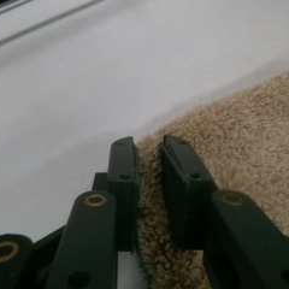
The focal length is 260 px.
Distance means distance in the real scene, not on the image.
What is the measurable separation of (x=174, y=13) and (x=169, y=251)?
0.133 m

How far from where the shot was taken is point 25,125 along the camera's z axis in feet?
0.373

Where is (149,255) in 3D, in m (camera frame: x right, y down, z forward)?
(0.002, 0.035, 0.083)

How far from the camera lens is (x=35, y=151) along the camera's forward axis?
110mm

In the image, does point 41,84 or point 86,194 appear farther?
point 41,84

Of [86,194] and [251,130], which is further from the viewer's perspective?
[251,130]

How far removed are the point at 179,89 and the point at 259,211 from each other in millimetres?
85

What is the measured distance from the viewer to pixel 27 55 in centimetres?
12.8

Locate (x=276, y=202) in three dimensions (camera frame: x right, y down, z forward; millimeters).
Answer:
(46, 20, 95)

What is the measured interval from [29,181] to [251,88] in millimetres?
102

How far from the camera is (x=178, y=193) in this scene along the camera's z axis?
0.078m

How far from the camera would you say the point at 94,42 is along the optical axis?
13.8 cm

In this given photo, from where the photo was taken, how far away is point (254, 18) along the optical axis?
0.166 metres

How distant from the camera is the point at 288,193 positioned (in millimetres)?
97

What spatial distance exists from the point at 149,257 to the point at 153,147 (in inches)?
1.50

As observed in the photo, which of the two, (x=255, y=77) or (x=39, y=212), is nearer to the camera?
(x=39, y=212)

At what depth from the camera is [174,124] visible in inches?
4.11
